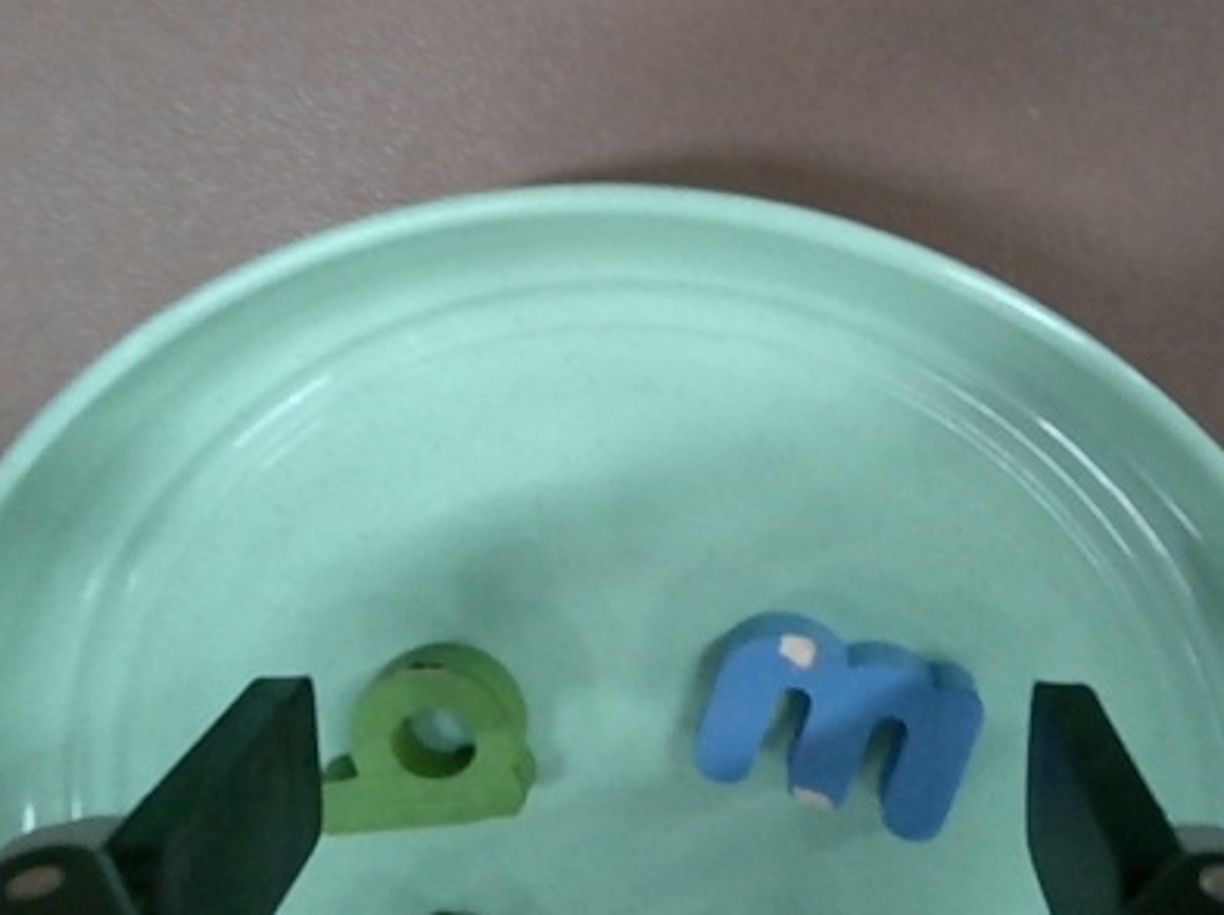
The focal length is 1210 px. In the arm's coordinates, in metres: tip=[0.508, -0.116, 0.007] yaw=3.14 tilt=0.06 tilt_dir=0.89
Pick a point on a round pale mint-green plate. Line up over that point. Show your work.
Round pale mint-green plate: pixel (562, 427)
Going straight down, the gripper lands at: (679, 715)
Gap right in the picture ~ -0.015 m
Gap up in the picture ~ 0.043 m
Picture right, in the arm's axes = (cos(yaw), sin(yaw)) = (cos(3.14), sin(3.14)) = (-1.000, 0.002)
Picture up, in the arm's axes = (-sin(yaw), cos(yaw)) = (-0.002, -1.000)
Move = gap right * picture right + gap up * picture up = -0.015 * (-1.000, 0.002) + 0.043 * (-0.002, -1.000) = (0.015, -0.043) m
Goal = tip + move = (0.508, -0.116) + (0.015, -0.043) = (0.523, -0.159) m
Length of the move = sqrt(0.015**2 + (-0.043)**2) = 0.046 m
Lined up before moving (within 0.02 m)? 0.046 >= 0.02, so no
